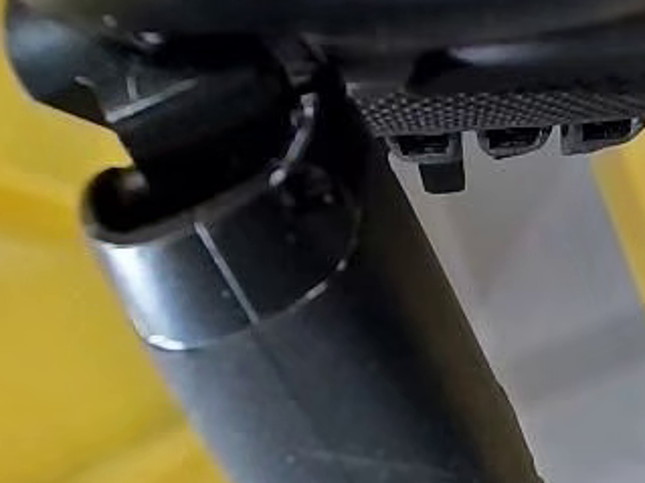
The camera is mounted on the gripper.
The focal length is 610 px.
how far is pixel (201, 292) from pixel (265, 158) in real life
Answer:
Somewhere around 1.4 cm.
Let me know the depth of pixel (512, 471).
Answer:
Estimated at 8.1 cm.
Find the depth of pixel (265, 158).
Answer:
It's 6.3 cm away.
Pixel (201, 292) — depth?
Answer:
It's roughly 6.3 cm from the lens.
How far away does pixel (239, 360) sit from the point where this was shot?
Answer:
The camera is 6.5 cm from pixel (239, 360).
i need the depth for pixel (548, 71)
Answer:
Its depth is about 6.5 cm.
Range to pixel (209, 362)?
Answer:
6.7 cm from the camera.
